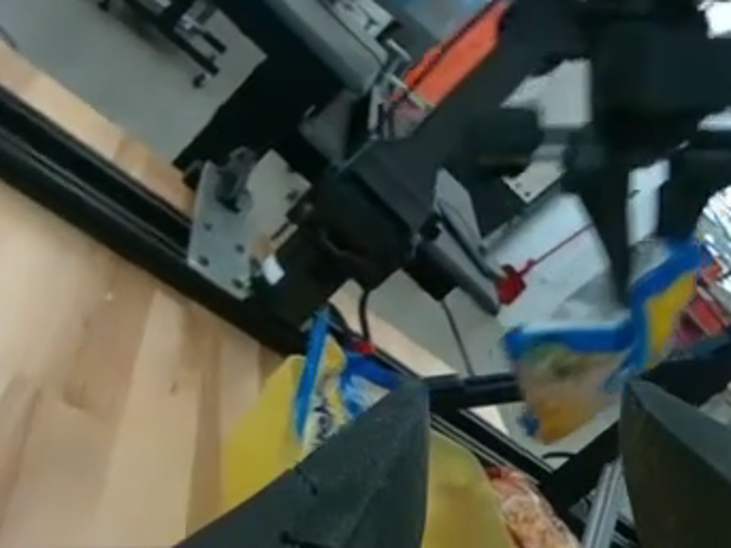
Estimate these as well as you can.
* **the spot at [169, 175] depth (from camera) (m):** 0.622
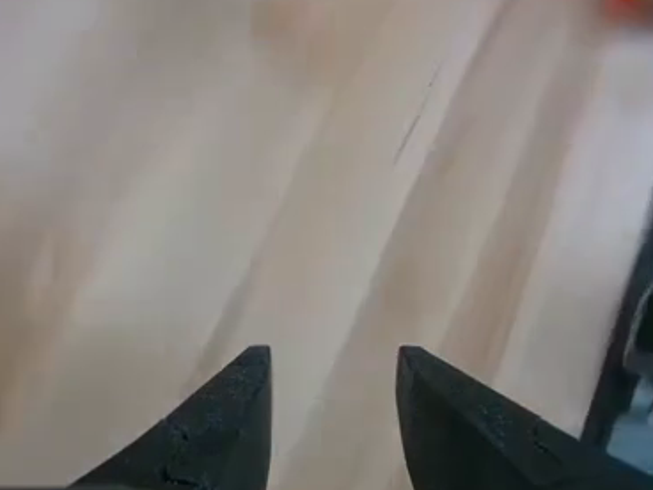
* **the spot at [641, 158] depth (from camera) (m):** 0.317
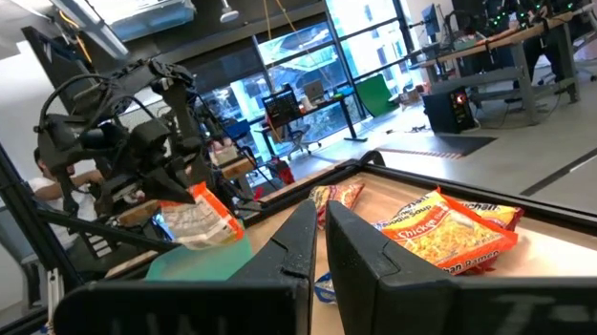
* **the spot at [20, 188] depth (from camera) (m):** 0.622
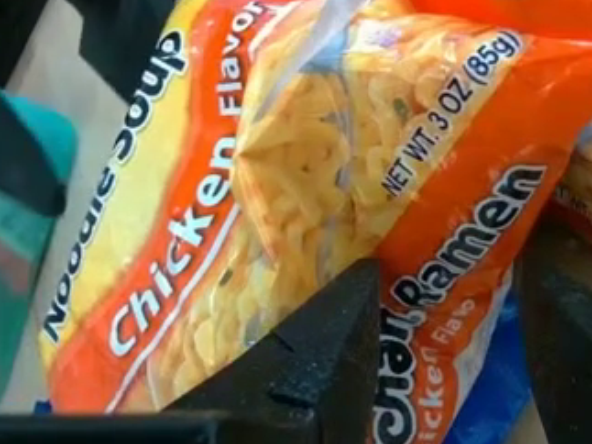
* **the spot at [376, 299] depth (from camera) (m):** 0.090
